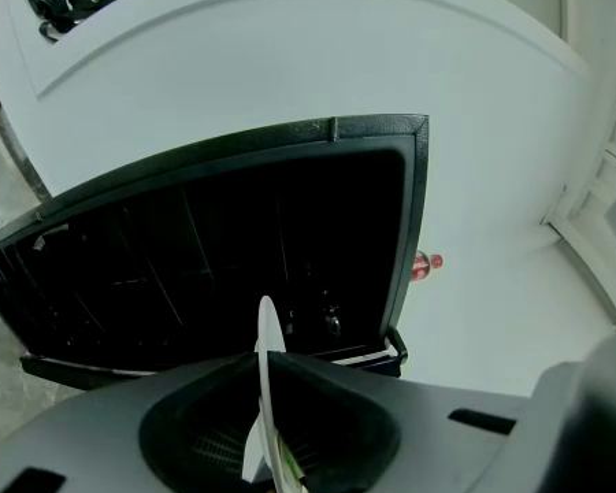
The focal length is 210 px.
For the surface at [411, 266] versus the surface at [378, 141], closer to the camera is the surface at [378, 141].
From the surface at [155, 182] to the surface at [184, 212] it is 31.2 cm.
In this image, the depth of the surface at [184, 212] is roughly 44.2 cm.
